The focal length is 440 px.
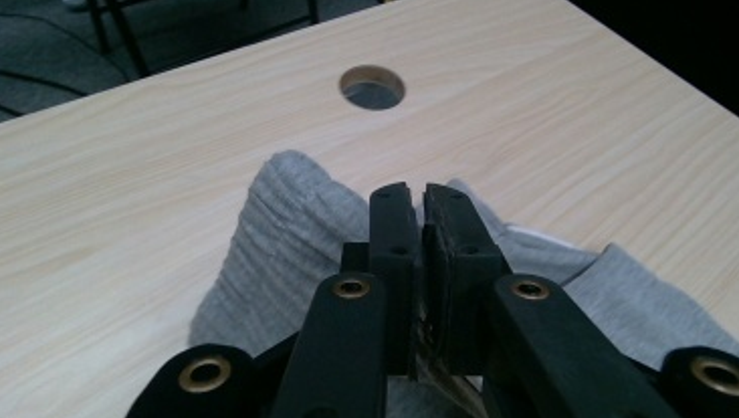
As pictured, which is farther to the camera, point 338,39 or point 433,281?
point 338,39

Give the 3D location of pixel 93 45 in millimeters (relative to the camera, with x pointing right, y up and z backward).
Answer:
(-791, 470, -1258)

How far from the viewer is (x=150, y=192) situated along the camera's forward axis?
0.851ft

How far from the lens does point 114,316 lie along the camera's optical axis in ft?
0.716

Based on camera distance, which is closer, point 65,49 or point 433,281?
point 433,281

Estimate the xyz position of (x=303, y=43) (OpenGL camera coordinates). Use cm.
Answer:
(-5.3, 13.3, -35.0)

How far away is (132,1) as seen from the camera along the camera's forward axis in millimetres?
807

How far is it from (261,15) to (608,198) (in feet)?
4.424

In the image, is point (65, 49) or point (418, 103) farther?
point (65, 49)

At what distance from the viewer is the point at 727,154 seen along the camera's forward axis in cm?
32.3

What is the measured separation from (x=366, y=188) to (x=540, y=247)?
108mm

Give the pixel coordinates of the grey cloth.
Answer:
(285, 231)

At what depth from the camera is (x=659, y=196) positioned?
0.294 metres

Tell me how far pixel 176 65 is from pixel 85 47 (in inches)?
11.05

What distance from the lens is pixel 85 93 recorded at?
1.152 m

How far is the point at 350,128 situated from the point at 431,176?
0.217 ft

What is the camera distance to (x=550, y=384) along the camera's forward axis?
5.4 cm

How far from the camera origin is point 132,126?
28.6 centimetres
